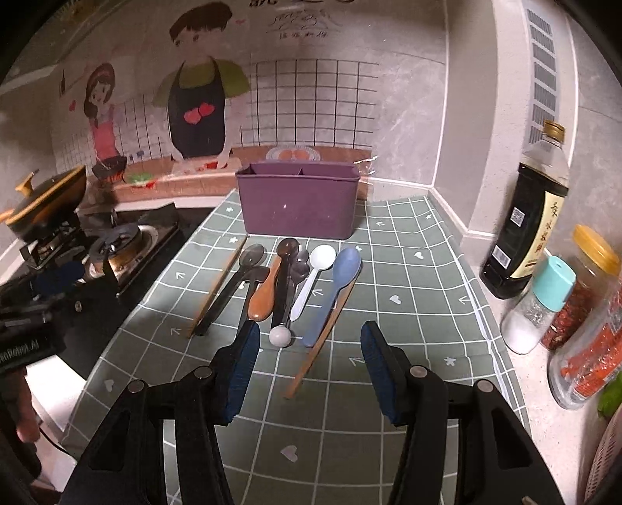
### Less than 10 cm between the lens and the blue spoon near column 334, row 291? Write 1 for yes and 0 for no.
0

### Between point column 248, row 244 and the wooden-handled spoon near column 264, row 299, what's closest to the camera?
the wooden-handled spoon near column 264, row 299

### camera to the purple two-compartment utensil holder near column 298, row 202 distance pls
I need it in centimetres. No need to be exact.
around 35 cm

### Less than 20 cm from the camera: is that where point column 275, row 298 is? Write 1 for yes and 0 for no.
0

### which one closer to camera, the white spoon near column 322, row 258 or point column 350, row 436?
point column 350, row 436

### Q: distance between the wooden-handled spoon near column 264, row 299 and the white spoon near column 322, row 258? I need it in centimetres. No need to be exact.
around 10 cm

